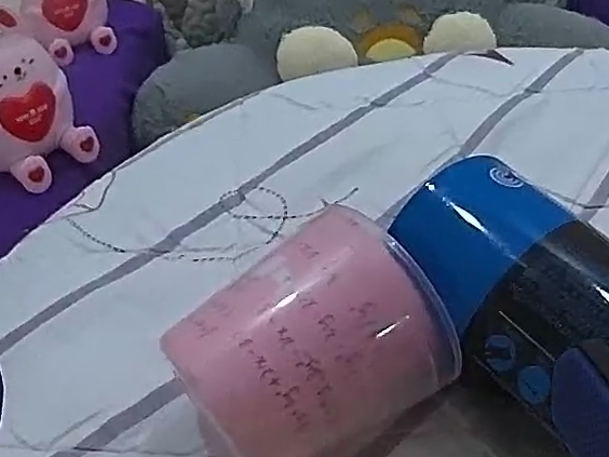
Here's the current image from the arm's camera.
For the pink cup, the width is 70 millimetres.
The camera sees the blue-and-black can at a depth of 172 millimetres.
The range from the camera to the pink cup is 172 millimetres.
